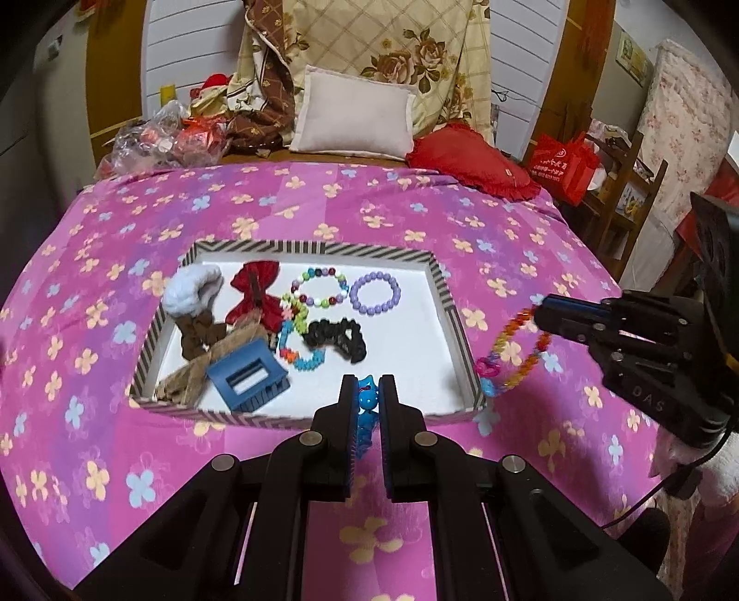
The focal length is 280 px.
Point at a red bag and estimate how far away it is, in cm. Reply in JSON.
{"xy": [563, 168], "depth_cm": 91.7}
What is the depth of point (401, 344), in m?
0.31
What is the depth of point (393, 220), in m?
0.49
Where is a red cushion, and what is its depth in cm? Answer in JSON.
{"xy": [455, 149], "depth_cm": 74.1}
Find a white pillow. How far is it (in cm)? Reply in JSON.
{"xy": [350, 115], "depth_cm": 76.3}
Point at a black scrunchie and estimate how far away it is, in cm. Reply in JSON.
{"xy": [322, 332], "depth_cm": 27.8}
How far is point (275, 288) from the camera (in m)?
0.34
